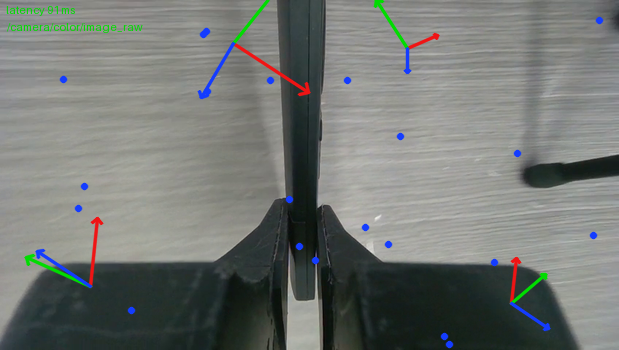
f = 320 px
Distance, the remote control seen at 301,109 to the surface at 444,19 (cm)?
about 17.6 cm
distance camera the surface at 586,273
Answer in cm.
about 26.7 cm
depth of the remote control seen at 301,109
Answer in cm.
about 9.2 cm
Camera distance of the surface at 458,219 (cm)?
about 24.0 cm
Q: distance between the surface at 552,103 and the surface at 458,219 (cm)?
about 11.3 cm
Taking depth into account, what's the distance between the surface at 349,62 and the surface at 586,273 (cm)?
about 27.0 cm
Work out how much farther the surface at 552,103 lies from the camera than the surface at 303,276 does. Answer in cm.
about 10.7 cm
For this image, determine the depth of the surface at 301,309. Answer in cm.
about 23.2 cm
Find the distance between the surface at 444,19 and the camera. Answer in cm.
about 21.3 cm
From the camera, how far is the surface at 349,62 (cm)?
about 20.8 cm
